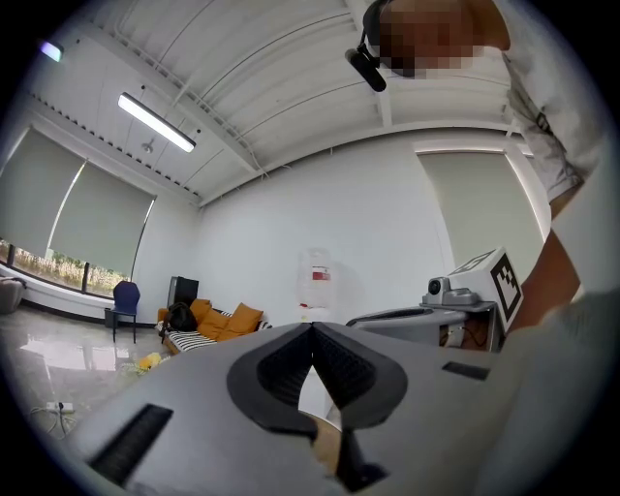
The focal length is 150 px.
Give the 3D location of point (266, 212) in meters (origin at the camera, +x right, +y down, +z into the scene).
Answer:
(-0.612, -0.485, 1.962)

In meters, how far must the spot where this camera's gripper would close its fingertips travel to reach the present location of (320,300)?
1.022

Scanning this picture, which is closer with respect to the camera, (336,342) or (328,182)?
(336,342)

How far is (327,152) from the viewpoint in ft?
6.038

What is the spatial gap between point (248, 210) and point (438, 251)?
7.998 feet

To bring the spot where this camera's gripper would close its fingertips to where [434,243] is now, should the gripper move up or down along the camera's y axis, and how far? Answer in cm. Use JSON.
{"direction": "up", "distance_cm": 8.4}

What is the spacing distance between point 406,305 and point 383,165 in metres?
1.445

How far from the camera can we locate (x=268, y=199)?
2.038 metres

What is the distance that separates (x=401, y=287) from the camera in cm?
102.5

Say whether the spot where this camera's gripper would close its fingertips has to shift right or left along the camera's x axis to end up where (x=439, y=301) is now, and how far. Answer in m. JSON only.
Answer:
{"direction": "right", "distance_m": 0.138}

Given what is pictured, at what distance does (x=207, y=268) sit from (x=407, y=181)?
3144 mm

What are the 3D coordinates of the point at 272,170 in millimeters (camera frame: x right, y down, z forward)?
(-640, -1287, 2255)

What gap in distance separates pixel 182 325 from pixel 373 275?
7.210 feet

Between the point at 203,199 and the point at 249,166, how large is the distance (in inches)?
74.38

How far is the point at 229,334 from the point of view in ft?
4.156

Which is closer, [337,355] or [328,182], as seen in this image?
[337,355]

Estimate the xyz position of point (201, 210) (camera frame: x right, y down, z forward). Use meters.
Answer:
(-2.755, -0.922, 3.113)

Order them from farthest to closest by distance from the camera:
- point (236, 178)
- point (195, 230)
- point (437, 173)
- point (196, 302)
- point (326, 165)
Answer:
point (195, 230)
point (236, 178)
point (196, 302)
point (326, 165)
point (437, 173)

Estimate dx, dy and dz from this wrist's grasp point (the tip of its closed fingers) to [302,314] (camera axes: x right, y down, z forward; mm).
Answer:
(-65, 419, 862)

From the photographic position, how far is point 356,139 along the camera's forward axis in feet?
5.181

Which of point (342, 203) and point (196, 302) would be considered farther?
point (196, 302)

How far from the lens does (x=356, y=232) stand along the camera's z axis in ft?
4.367

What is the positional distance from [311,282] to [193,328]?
172.3cm

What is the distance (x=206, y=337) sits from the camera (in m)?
1.317

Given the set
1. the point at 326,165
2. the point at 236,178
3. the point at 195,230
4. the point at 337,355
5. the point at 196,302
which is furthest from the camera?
the point at 195,230

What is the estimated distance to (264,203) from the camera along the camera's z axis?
2.045 meters

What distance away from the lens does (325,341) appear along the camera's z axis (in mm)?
89
